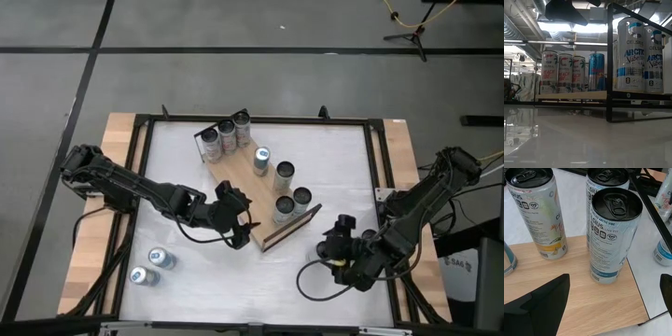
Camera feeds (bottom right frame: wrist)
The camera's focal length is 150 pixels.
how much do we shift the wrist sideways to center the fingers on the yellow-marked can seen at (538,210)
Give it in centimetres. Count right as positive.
-8.9
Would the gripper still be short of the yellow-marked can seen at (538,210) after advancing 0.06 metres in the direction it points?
Yep.
